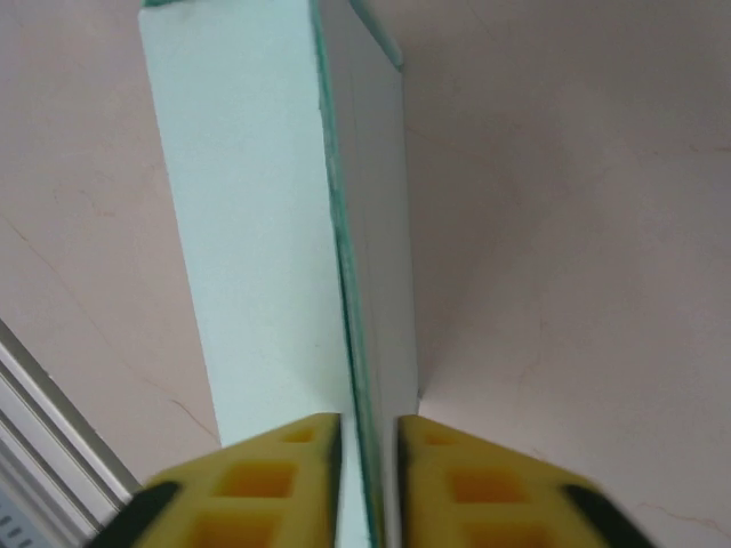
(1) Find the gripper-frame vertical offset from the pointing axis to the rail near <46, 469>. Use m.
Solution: It's 0.171 m down in the gripper's frame.
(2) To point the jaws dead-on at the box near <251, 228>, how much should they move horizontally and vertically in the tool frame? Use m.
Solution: It's 0.024 m to the left and 0.040 m up in the gripper's frame.
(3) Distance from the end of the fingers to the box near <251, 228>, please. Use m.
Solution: 0.049 m in a straight line.
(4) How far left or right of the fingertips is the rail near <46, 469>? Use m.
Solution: Probably 0.209 m to the left.
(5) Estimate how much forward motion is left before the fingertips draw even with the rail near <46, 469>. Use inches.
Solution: About 5.1 in.
